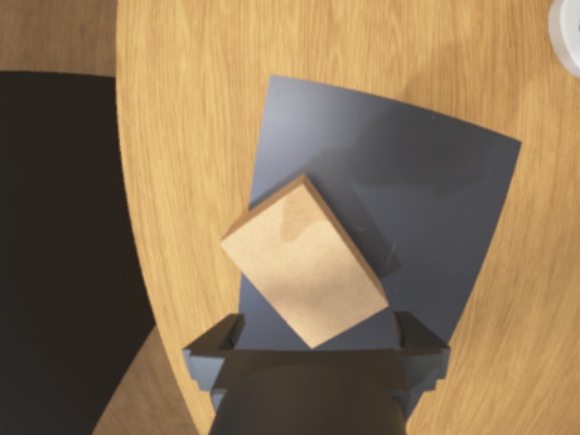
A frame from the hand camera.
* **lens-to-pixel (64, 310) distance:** 557 millimeters
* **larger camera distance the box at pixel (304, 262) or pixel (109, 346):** pixel (109, 346)
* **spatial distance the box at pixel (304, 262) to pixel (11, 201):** 539 millimeters
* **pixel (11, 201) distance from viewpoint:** 434 millimeters
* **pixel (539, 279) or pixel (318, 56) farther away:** pixel (539, 279)
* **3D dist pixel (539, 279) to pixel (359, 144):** 245 millimeters
